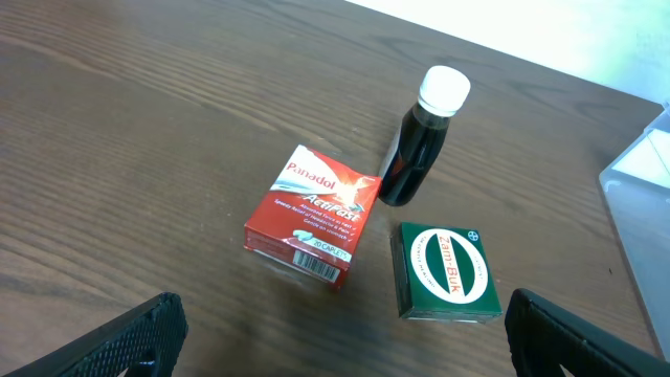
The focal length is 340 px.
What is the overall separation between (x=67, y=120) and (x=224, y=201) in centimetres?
15.0

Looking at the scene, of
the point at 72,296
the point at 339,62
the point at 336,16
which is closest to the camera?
the point at 72,296

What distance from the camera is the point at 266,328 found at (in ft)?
0.676

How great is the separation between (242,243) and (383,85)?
0.264m

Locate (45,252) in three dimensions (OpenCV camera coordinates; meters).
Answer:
(-0.179, 0.039, 0.206)

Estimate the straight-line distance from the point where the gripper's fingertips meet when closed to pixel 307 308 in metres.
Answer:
0.133

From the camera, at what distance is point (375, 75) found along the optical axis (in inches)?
16.36

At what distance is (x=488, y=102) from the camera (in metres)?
0.434

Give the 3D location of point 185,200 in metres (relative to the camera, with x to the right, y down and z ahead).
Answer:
(-0.112, 0.009, 0.250)

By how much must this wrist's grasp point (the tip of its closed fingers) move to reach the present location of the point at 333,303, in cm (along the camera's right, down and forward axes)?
(-0.2, 4.2, 13.0)

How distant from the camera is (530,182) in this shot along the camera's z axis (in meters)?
0.348

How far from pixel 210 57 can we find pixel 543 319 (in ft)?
1.269

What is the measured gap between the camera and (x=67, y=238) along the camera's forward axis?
214 mm

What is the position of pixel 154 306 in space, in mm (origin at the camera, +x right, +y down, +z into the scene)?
(-44, 28, 81)

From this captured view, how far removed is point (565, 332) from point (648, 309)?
295mm

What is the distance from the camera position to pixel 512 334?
0.306 feet

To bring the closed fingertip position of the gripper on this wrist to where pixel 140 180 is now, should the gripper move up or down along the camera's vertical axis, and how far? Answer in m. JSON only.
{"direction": "up", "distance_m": 0.040}

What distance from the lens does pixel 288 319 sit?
0.212m

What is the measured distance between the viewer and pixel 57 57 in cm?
31.9

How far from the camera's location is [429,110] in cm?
22.5

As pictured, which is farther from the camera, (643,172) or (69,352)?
(643,172)

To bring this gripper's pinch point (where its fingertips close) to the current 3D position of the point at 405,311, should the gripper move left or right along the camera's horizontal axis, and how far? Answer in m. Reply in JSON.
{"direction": "right", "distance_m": 0.046}

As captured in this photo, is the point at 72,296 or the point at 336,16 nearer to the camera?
the point at 72,296

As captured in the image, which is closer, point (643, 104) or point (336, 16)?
point (336, 16)

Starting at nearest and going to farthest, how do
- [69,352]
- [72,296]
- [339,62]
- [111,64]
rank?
[69,352]
[72,296]
[111,64]
[339,62]

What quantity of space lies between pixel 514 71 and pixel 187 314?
534 millimetres

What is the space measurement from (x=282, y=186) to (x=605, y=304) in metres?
0.273
